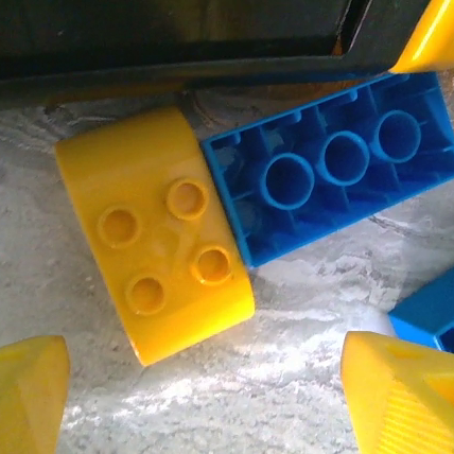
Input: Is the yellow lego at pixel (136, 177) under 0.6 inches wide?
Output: No.
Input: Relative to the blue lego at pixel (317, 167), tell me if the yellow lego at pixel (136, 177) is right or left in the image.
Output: Left.
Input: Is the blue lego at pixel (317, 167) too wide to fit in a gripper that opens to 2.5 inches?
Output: No.
